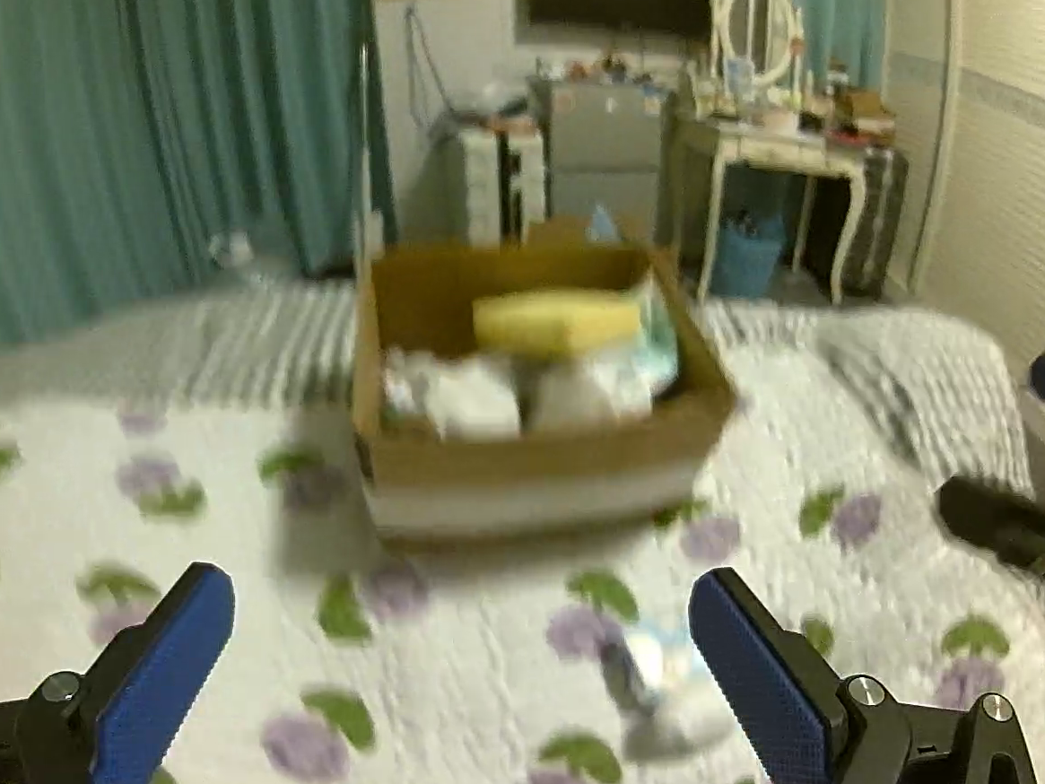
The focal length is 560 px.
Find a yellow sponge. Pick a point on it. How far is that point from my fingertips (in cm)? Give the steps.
Where the fingertips would meet: at (456, 558), depth ≈ 13.1 cm
Yellow sponge: at (544, 323), depth ≈ 32.2 cm
Forward = object depth - fingertip depth = 32.2 - 13.1 = 19.1 cm
Right of the fingertips ≈ 5.2 cm
Down from the fingertips ≈ -8.8 cm
Distance = √(forward² + right² + down²) = √(19.1² + 5.2² + (-8.8)²) = 21.7 cm
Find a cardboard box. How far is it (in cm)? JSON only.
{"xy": [429, 489], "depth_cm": 29.3}
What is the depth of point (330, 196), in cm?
203.6
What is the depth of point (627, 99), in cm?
152.2
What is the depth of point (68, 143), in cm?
117.6
